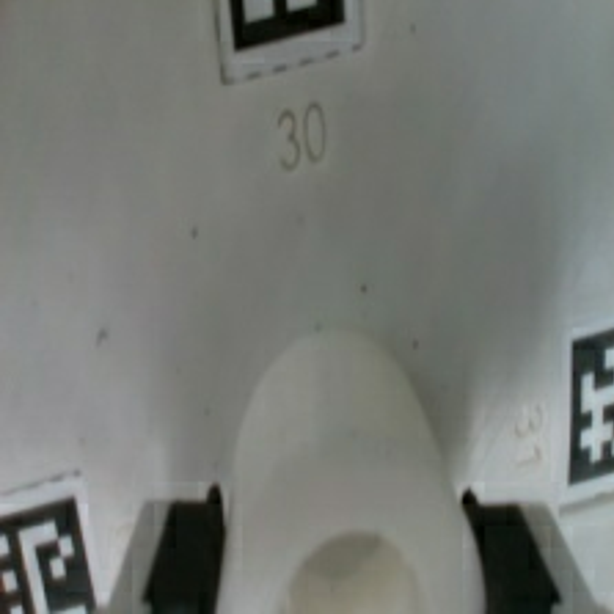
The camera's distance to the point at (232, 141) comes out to 85 mm.
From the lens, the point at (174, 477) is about 96 mm away.
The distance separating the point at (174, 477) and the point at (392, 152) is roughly 60 mm.
